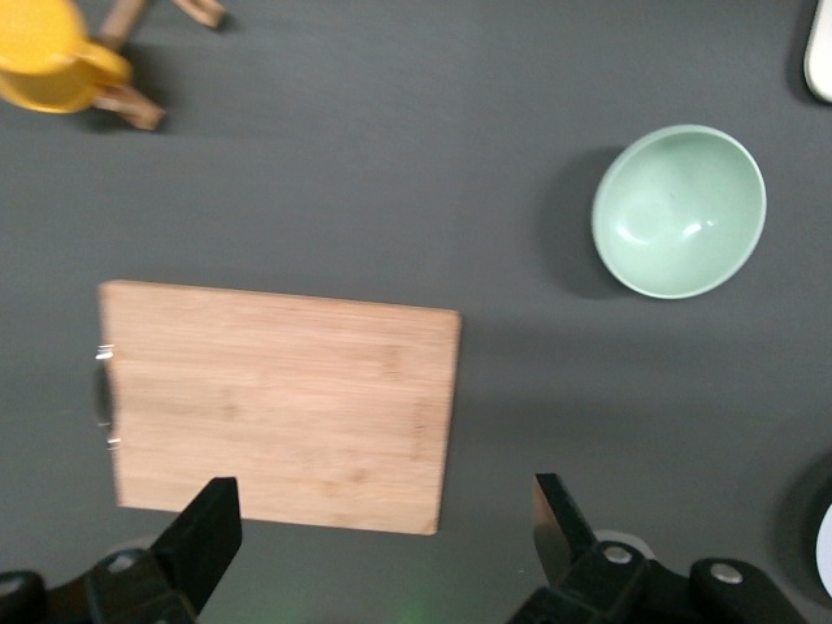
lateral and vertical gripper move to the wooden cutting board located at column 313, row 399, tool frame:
Left: 3.7 inches and down: 1.8 inches.
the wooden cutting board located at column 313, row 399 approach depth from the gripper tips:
12.7 inches.
